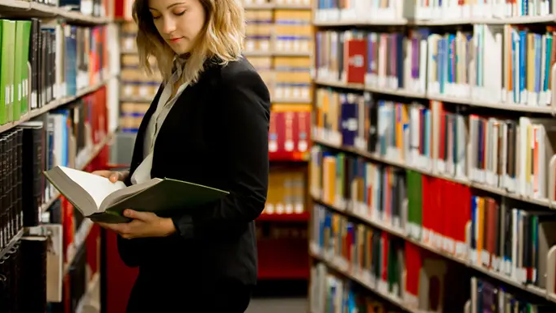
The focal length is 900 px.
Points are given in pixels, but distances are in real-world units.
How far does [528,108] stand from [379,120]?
4.04 feet

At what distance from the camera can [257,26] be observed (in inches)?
257

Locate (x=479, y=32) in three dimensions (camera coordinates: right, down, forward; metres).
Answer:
(0.83, -0.51, 3.71)

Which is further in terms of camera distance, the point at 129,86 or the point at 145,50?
the point at 129,86

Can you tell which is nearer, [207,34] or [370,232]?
[207,34]

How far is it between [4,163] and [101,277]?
164 centimetres

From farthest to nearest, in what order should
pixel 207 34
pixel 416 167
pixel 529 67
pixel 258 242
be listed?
pixel 258 242 > pixel 416 167 > pixel 529 67 > pixel 207 34

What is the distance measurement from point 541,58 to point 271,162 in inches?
130

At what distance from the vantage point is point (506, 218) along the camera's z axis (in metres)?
3.59

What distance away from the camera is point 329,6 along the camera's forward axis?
513 cm

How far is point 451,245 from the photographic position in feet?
13.1

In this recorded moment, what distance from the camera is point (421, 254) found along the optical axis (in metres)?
4.27

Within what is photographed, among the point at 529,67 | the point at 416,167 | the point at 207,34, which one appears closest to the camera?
the point at 207,34

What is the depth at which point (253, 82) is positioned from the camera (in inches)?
82.6

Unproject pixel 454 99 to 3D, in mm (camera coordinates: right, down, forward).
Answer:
(772, -248, 3934)

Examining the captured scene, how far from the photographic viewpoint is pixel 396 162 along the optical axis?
438cm

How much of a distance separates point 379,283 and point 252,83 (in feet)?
9.03

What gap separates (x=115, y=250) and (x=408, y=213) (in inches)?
55.0

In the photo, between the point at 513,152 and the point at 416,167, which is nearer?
the point at 513,152

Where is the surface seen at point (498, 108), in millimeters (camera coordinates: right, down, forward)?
(948, -205, 3860)

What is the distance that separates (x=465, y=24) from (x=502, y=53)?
590mm

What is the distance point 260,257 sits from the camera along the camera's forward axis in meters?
6.54

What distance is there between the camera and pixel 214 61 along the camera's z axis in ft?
7.01
